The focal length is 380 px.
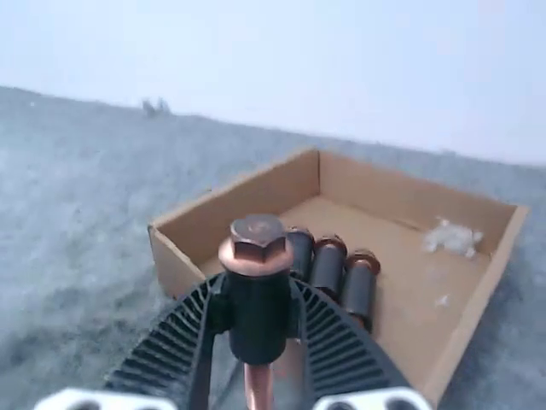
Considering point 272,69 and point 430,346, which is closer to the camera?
point 430,346

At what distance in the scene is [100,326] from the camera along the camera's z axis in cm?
19.9

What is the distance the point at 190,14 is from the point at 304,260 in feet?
1.173

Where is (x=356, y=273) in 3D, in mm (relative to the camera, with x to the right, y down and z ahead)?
(41, 38, 211)

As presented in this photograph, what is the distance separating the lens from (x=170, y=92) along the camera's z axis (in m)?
0.507

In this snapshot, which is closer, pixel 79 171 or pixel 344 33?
pixel 79 171

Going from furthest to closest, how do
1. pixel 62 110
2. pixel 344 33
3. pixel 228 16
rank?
pixel 62 110
pixel 228 16
pixel 344 33

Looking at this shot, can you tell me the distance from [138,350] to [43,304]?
0.532ft

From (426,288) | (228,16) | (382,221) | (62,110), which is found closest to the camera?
(426,288)

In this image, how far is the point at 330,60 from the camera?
41.0 centimetres

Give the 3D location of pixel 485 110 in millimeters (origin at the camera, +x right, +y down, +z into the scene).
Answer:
(198, -92, 375)

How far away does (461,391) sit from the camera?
17.0 cm

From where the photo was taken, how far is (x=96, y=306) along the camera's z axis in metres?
0.212

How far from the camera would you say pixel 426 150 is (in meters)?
0.410

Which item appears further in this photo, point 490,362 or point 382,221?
point 382,221

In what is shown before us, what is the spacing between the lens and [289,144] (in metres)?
0.423

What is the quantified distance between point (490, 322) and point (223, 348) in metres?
0.141

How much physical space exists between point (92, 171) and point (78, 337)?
0.206 metres

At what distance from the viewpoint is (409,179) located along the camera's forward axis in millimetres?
266

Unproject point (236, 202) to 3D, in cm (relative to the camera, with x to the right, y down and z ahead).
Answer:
(-2.9, -0.2, 25.0)

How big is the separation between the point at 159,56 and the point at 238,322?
46.0 cm

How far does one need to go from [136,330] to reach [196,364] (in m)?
0.128

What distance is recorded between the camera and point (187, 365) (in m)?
0.084
